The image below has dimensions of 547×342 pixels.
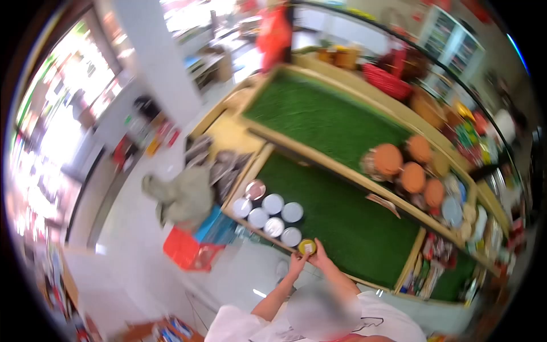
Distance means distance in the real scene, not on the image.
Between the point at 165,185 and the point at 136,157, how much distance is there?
1.244 meters

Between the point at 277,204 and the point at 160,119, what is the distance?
5.319ft

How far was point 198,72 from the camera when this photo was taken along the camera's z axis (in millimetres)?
1634

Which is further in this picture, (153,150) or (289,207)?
(153,150)

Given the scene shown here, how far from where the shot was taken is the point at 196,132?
1.140 meters

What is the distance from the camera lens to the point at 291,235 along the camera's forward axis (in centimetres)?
73.5

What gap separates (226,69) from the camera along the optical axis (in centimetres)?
206.9

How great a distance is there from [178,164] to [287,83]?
1.620 meters

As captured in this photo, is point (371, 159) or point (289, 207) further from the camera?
point (289, 207)

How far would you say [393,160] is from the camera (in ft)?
1.442

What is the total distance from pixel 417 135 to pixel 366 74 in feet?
1.167

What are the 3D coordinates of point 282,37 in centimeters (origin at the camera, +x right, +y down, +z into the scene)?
(1.9, -51.6, 52.9)

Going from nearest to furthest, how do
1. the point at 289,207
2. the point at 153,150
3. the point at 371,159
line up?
1. the point at 371,159
2. the point at 289,207
3. the point at 153,150

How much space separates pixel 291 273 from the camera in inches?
23.51

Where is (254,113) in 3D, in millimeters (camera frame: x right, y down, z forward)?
(-91, -224, 643)

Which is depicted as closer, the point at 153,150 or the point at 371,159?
the point at 371,159

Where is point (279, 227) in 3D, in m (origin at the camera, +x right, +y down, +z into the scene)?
(0.006, 0.254, 0.767)

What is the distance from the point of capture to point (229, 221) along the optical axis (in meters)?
1.004

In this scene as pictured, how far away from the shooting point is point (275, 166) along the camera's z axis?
1.160m

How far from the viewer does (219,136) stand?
1.175 m

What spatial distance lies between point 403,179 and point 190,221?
981 millimetres

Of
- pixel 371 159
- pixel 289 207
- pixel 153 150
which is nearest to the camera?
pixel 371 159

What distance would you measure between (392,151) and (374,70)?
40.0 cm
